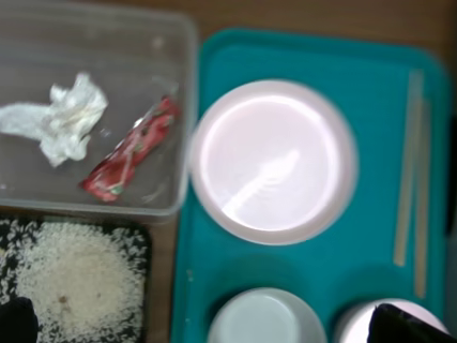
The white tissue seen at [57, 123] is to the right of the end effector, true? Write 1 for yes and 0 for no.
0
Project the fingertip-to-red wrapper seen at [107, 181] vector onto the approach axis: how long is it?
Approx. 27.6 centimeters.
how much to nudge the hand left or right for the round white plate seen at [275, 157]
Right: 8.3 centimeters.
What forward advance puts the fingertips level with the round white plate seen at [275, 157]?
Approx. 31.6 centimeters.
From the wrist camera, does the red wrapper seen at [107, 181] show up left or right of the gripper?
Left.
